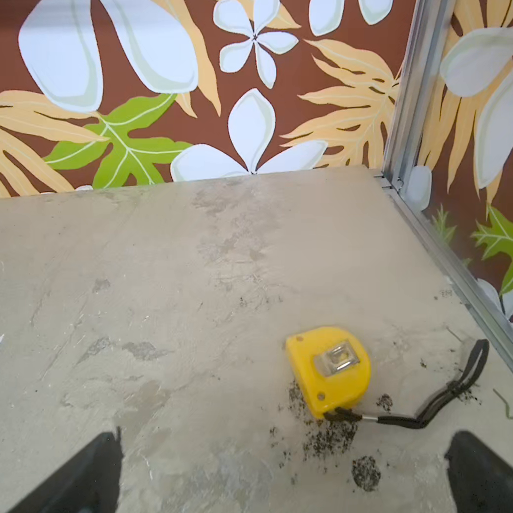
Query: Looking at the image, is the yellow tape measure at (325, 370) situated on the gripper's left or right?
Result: right
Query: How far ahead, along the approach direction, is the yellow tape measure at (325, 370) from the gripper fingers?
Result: 118mm
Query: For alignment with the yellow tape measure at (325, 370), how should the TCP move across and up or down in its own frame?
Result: right: 29mm, then down: 82mm
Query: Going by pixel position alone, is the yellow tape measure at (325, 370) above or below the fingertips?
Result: above
